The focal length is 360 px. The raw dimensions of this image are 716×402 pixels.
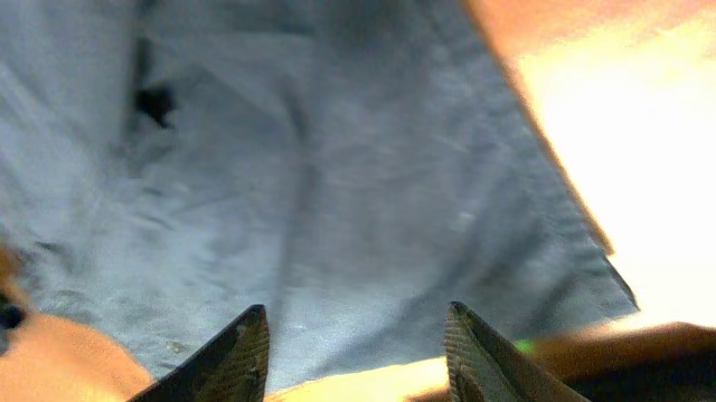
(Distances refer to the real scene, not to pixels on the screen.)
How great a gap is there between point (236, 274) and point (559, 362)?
0.725ft

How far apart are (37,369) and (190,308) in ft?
1.93

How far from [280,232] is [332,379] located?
14.9cm

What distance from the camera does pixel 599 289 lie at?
0.17 m

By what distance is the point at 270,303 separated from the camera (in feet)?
0.92

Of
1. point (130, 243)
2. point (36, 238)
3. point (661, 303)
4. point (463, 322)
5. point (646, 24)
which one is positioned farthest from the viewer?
point (36, 238)

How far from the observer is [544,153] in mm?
150

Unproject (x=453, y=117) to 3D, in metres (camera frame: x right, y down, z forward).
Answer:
(0.042, -0.035, 0.156)

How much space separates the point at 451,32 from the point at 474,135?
0.04 m

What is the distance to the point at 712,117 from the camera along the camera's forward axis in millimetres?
123

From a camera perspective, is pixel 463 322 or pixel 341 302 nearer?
pixel 463 322

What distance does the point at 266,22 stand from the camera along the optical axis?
165 millimetres

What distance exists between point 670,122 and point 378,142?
0.366 ft

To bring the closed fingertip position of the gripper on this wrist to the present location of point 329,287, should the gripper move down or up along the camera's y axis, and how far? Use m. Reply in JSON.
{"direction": "down", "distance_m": 0.024}

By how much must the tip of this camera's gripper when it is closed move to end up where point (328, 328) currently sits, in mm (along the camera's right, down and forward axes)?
(-19, 61, 173)

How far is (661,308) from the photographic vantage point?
0.541 feet

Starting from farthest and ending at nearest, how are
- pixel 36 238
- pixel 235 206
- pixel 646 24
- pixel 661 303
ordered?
1. pixel 36 238
2. pixel 235 206
3. pixel 661 303
4. pixel 646 24

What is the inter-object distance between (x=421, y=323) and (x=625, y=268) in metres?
0.11

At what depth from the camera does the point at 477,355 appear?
7.2 cm

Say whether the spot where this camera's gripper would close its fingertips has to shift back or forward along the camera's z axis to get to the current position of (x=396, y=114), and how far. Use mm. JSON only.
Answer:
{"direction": "forward", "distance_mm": 70}

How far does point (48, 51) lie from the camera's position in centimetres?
22.5

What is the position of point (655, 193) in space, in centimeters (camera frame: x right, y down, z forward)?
(11.8, -0.2, 14.2)

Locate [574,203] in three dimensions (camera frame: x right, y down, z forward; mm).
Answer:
(95, 2, 156)

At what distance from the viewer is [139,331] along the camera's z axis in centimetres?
40.2

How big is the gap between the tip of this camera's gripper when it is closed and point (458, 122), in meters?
0.10

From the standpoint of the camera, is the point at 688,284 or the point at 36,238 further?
the point at 36,238

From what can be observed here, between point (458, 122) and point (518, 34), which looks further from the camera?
point (458, 122)
